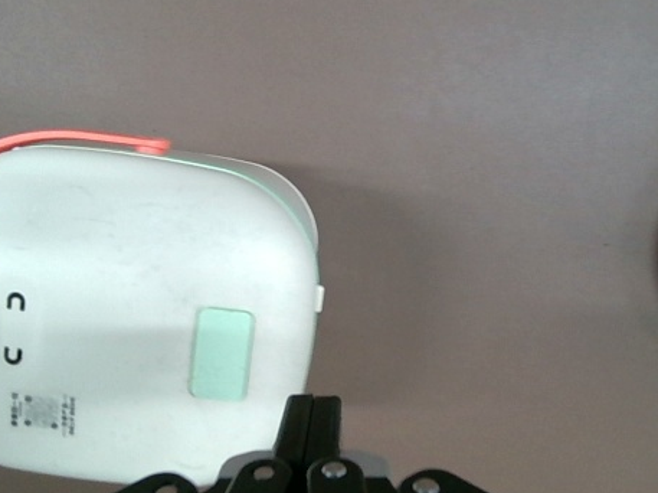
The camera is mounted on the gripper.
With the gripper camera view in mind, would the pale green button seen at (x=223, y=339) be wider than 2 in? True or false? False
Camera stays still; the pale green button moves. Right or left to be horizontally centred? Right
